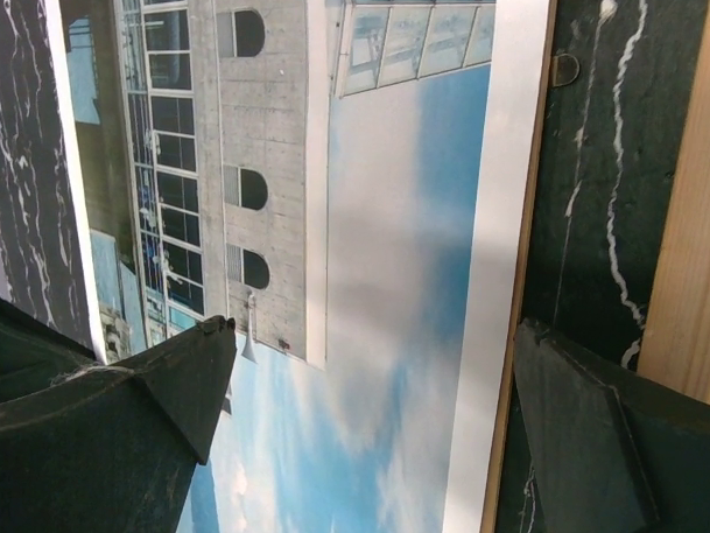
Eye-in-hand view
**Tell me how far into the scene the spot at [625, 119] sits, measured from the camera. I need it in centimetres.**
11.7 cm

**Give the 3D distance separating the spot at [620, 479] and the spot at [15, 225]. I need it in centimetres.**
49.2 cm

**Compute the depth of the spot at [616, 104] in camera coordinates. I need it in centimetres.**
11.8 cm

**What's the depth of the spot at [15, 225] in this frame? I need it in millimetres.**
442 mm

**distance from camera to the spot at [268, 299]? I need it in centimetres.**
22.4 cm

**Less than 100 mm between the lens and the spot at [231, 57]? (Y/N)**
N

